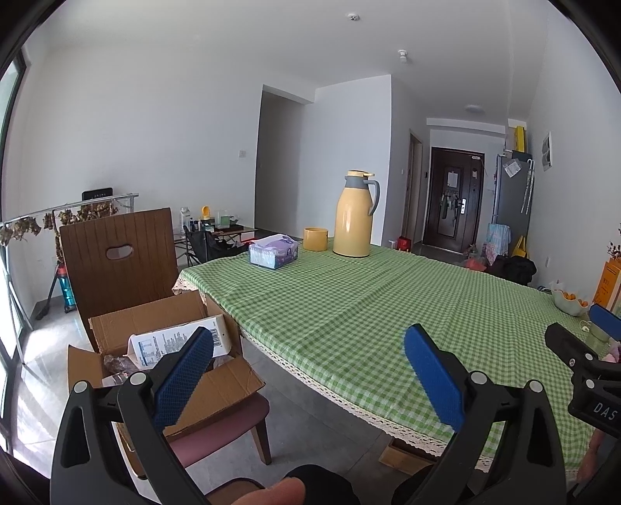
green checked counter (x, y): 369,310
